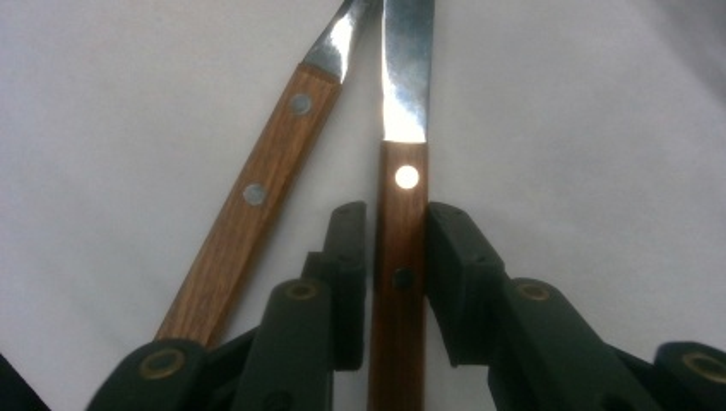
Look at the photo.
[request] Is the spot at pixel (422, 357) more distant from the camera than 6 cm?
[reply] yes
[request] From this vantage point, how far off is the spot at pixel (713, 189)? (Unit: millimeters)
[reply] about 110 mm
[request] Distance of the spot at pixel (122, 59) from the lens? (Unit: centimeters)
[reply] about 11.3 cm
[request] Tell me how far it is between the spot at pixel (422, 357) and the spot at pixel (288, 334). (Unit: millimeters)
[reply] about 42 mm
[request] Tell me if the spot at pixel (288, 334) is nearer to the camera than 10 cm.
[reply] yes
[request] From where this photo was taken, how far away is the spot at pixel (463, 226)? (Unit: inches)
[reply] about 3.1 in
